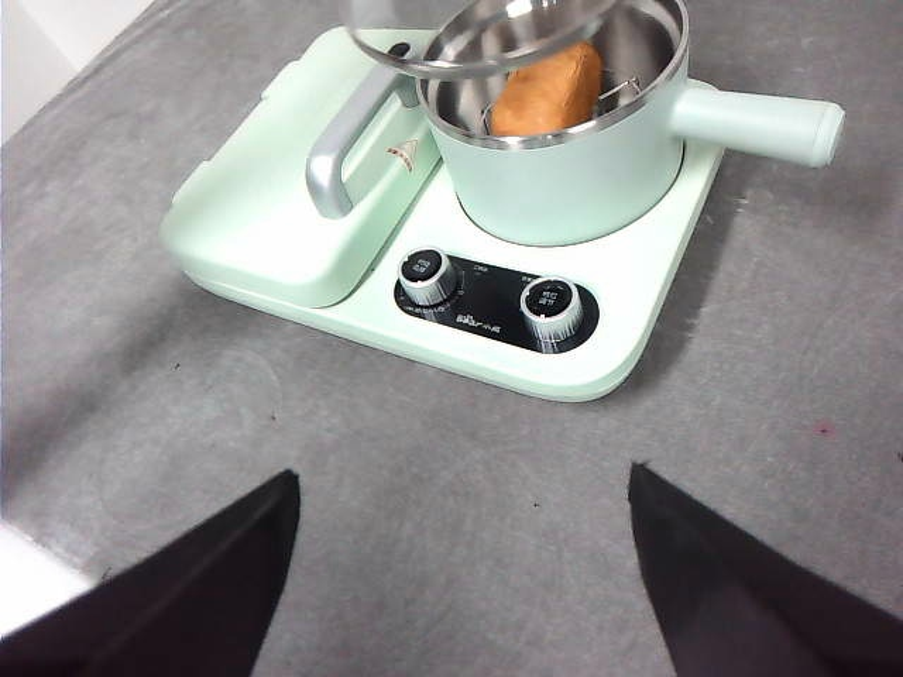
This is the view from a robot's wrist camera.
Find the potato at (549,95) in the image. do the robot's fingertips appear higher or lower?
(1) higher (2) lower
(2) lower
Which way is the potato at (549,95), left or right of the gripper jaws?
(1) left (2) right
(2) right
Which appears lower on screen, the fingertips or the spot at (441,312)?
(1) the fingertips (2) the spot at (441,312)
(1) the fingertips
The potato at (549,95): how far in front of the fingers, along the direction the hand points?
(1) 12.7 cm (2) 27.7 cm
(2) 27.7 cm
